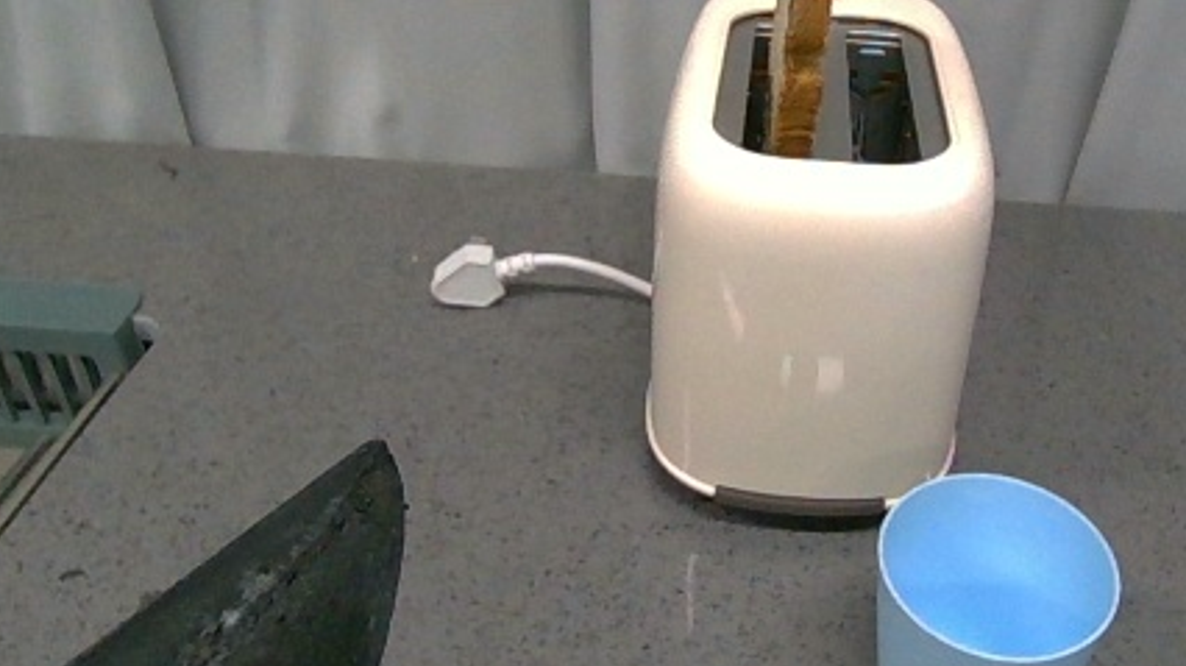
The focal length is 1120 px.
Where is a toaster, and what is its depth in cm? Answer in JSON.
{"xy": [817, 280], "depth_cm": 40.4}
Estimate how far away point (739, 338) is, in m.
0.422
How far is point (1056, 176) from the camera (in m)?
0.727
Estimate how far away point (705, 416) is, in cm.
44.8
